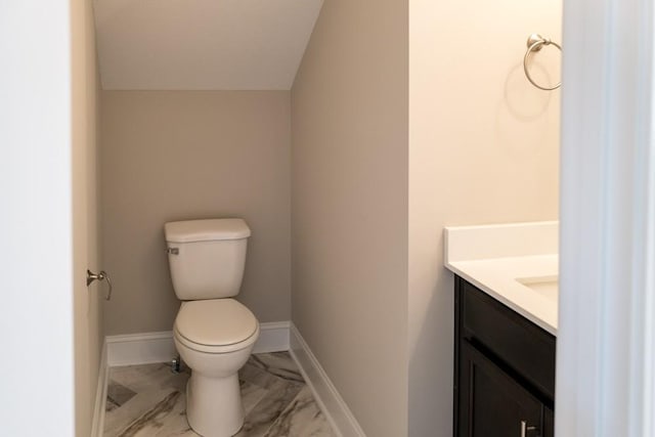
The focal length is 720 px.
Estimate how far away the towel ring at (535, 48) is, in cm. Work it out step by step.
Opposite edges: (540, 35), (540, 90)
Real size ≈ 15.7 cm
Size in the image = 90 - 35 = 55 px
Distance = focal length * real size / size in the image = 720 * 15.7 / 55 = 205.5 cm
